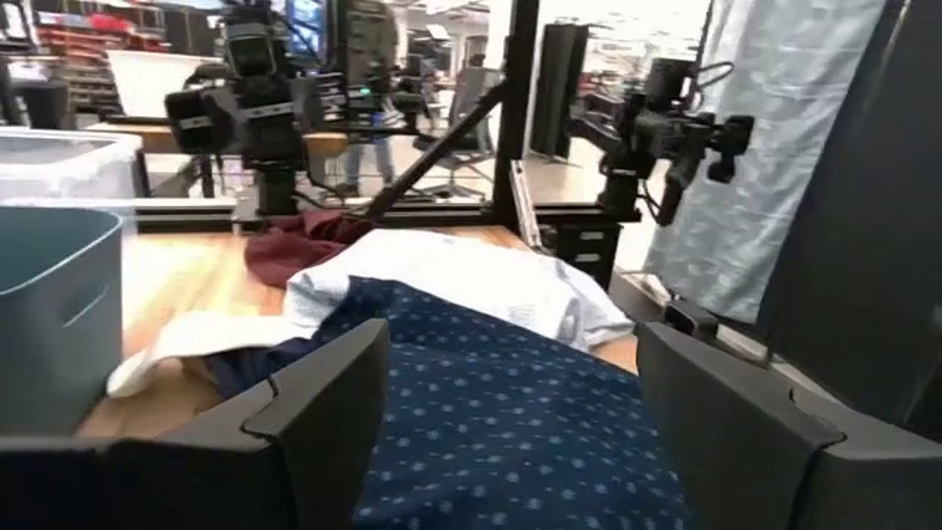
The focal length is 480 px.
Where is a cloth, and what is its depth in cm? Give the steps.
Position in the image: (312, 230)
Edges: (250, 270), (340, 215)
Span in the image = sqrt((340 - 250)**2 + (270 - 215)**2) = 105 px
Actual span ~ 14.5 cm
Distance from the camera = focal length * actual span / span in the image = 480 * 14.5 / 105 = 66.3 cm
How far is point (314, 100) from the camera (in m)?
0.544
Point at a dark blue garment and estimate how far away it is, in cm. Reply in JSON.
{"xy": [518, 448], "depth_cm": 27.9}
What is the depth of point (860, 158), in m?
2.329
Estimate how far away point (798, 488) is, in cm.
6.2
